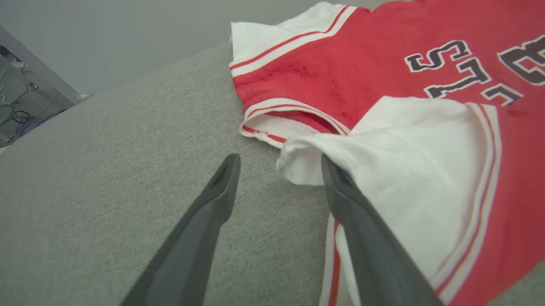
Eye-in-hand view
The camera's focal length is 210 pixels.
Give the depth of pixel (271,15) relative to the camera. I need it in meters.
0.489 metres.

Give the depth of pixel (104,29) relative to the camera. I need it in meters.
0.394 metres.

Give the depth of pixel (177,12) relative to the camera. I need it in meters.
0.419 metres.

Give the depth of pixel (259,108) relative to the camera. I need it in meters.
0.155 metres.

